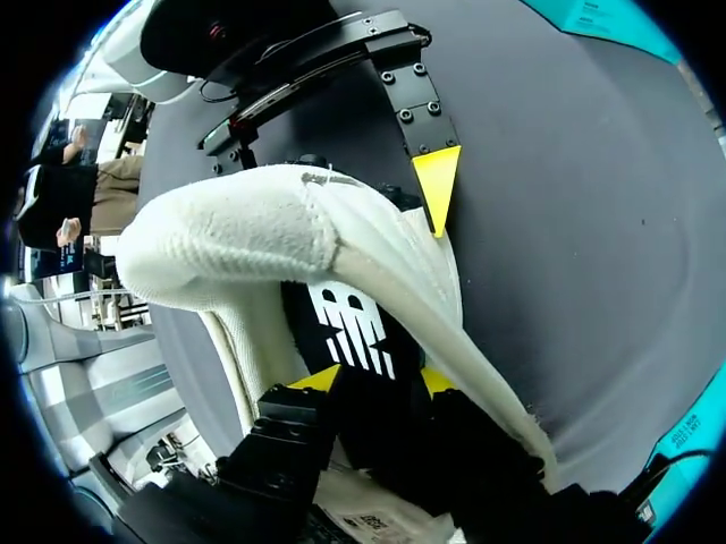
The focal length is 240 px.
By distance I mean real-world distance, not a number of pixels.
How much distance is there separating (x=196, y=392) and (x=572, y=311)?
412mm

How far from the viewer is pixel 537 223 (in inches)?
4.09

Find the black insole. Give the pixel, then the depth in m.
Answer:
[355, 328], 0.101 m

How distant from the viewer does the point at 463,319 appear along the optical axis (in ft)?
0.399

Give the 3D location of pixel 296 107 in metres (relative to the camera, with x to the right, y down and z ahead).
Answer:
(-0.064, -0.132, 0.139)

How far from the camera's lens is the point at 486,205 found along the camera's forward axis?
11.2 cm

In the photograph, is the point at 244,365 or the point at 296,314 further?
the point at 296,314

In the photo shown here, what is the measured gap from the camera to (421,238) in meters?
0.095

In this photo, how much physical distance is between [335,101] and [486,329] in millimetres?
175

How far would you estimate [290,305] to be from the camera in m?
0.102

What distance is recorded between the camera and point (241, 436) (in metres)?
0.208

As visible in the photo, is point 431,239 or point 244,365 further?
point 431,239

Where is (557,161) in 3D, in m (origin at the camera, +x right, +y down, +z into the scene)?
(0.099, -0.066, 0.095)

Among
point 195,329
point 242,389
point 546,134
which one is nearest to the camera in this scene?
point 242,389

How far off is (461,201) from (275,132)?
0.482ft

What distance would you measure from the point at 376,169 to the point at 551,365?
15.5cm

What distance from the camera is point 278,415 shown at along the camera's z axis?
0.069 meters

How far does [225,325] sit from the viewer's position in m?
0.068

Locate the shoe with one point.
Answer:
[228,244]
